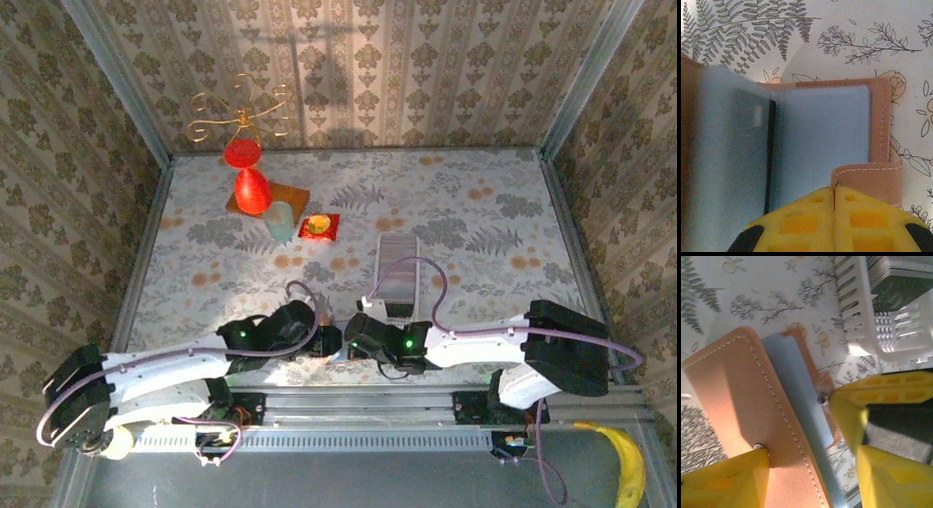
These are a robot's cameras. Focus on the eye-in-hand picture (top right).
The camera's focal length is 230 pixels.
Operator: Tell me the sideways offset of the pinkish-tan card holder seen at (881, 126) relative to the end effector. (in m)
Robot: 0.025 metres right
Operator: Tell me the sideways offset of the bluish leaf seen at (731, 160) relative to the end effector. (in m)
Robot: 0.045 metres left
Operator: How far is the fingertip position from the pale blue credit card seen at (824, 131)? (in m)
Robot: 0.042 metres
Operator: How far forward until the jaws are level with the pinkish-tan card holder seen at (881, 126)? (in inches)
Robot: 1.3 inches
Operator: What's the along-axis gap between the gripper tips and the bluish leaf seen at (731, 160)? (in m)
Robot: 0.013 metres
